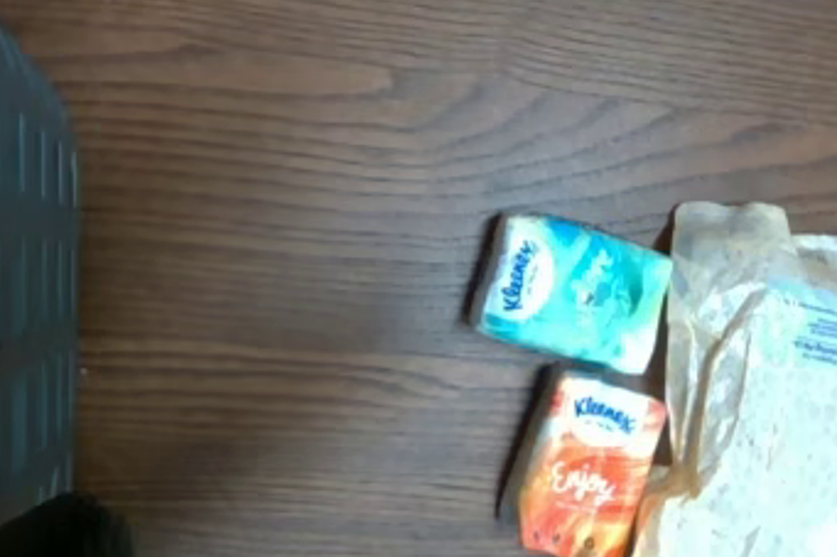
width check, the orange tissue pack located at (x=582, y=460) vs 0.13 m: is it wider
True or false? false
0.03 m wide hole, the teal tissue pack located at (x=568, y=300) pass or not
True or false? false
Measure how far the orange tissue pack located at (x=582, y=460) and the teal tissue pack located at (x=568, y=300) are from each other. about 0.067 m
